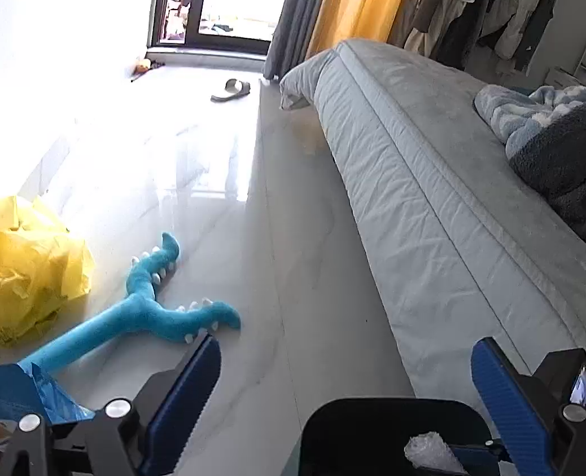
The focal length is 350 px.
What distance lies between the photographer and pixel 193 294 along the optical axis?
719mm

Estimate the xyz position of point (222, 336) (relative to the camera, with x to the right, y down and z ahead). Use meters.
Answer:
(-0.143, 0.193, 0.658)

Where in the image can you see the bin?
(346, 458)

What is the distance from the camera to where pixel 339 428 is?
0.31 meters

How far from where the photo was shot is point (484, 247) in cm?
36.4

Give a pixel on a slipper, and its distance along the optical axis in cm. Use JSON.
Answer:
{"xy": [230, 88], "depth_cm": 152.7}

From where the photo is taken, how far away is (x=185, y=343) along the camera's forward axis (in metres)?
0.63

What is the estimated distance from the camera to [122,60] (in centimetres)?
137.0

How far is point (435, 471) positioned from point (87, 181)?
1.07m

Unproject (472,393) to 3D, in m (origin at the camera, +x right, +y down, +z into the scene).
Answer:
(0.199, 0.179, 0.329)

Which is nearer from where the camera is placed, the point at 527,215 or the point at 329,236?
the point at 527,215

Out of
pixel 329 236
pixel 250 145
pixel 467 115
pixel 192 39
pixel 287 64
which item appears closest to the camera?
pixel 467 115

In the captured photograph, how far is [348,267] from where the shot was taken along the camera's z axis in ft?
2.82

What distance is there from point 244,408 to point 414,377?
0.30 metres

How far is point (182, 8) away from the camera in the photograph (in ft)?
5.64

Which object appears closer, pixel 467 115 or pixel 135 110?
pixel 467 115

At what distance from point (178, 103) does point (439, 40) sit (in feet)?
4.28

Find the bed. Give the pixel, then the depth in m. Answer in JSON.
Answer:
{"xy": [459, 221], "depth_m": 0.408}

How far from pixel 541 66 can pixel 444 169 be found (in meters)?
2.36

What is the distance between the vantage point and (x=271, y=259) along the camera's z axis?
32.96 inches
